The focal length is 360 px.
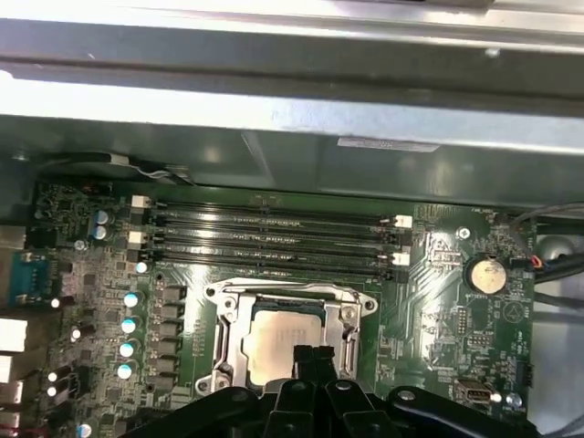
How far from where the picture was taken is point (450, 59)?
6.7 centimetres

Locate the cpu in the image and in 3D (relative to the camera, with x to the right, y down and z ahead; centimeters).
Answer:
[274, 342], at (-0.9, 6.8, 20.6)

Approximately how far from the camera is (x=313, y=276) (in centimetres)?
21.4

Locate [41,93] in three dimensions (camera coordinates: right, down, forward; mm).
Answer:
(-48, -25, 70)

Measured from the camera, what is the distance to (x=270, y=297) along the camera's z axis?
0.209 m

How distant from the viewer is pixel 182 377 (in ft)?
0.701

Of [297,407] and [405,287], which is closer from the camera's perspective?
[297,407]

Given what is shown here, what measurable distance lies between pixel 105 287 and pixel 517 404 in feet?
0.825

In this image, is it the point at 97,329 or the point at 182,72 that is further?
the point at 97,329

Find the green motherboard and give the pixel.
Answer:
(438, 301)

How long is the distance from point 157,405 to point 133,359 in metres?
0.031

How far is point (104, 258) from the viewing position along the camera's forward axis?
218 mm

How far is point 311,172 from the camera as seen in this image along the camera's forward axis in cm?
16.4

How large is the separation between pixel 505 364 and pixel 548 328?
0.137 ft

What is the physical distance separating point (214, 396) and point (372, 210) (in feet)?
0.463

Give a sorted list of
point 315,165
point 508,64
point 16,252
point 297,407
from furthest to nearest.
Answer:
1. point 16,252
2. point 315,165
3. point 297,407
4. point 508,64

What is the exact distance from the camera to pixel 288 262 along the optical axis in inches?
8.39

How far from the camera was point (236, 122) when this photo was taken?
6.9 centimetres

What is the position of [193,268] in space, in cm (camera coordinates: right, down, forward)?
(-5.7, 2.7, 21.6)
